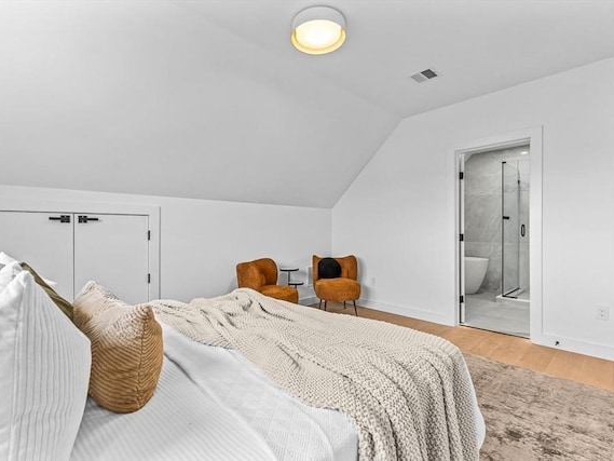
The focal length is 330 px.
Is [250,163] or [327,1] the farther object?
[250,163]

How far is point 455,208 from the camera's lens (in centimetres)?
385

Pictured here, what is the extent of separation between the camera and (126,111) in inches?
99.0

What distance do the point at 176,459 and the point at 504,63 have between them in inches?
143

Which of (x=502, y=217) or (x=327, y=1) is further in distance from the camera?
(x=502, y=217)

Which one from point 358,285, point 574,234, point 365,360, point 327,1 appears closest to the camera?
point 365,360

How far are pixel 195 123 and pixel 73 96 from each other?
2.99 ft

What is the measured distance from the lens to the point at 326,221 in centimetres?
511

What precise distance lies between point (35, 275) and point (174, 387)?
71 cm

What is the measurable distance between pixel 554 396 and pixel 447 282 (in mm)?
1749

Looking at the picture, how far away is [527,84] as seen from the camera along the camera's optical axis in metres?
3.33

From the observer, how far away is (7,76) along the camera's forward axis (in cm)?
199

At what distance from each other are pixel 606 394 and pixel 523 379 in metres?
0.47

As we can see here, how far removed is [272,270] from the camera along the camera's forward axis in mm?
3975

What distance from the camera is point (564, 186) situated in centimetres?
315

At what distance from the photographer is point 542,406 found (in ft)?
6.92

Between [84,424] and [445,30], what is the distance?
3.00 metres

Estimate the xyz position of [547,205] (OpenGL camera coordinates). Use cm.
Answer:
(235, 24, -325)

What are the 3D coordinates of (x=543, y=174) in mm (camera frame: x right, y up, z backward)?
(2320, 552, -3266)

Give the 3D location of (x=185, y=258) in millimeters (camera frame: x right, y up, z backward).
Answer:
(-1355, -311, -3577)

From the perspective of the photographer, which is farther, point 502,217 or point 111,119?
point 502,217

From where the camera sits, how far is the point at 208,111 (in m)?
2.86

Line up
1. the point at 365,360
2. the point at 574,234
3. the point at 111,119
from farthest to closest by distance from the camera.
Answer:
1. the point at 574,234
2. the point at 111,119
3. the point at 365,360
